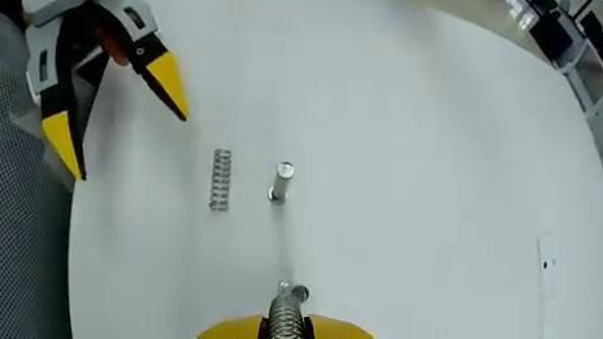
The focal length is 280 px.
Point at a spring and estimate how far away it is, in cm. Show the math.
Location: (220, 177)
Opposite edges: (218, 211), (223, 148)
Size in pixels = sqrt((223 - 218)^2 + (211 - 148)^2) = 63 px
Actual size ≈ 5.6 cm
Distance from the camera = focal length * actual size / size in pixels = 280 * 5.6 / 63 = 24.9 cm
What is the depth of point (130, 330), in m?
0.19
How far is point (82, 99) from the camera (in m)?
0.24
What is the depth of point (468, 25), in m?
0.38
